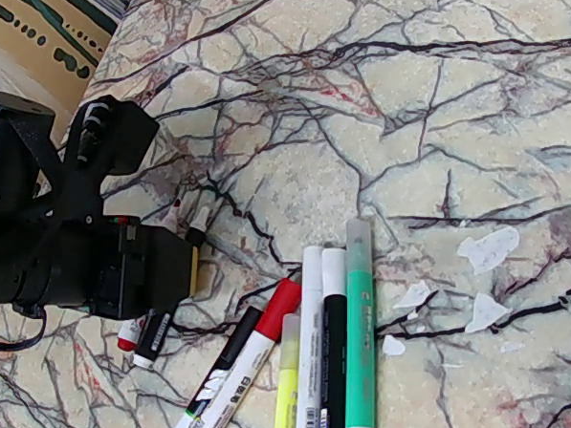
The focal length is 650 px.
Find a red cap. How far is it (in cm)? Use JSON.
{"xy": [286, 300], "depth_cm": 39.4}
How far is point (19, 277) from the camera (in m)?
0.360
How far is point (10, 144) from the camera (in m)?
0.330
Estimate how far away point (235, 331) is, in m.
0.410
